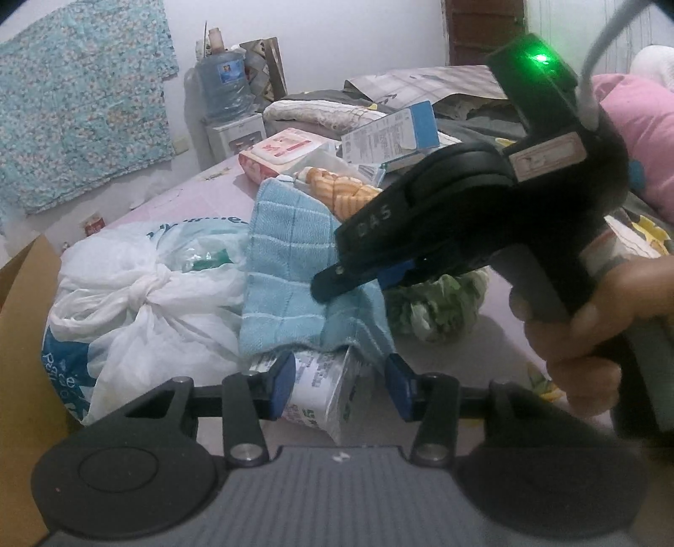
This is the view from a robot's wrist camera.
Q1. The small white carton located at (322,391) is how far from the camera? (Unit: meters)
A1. 0.133

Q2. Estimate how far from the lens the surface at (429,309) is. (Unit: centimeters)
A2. 19.6

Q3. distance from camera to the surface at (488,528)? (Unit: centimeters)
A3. 3.6

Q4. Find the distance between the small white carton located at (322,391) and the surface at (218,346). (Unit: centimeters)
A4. 7.8

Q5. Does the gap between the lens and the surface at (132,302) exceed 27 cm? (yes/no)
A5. No.

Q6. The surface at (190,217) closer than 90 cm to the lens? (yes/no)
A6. Yes.

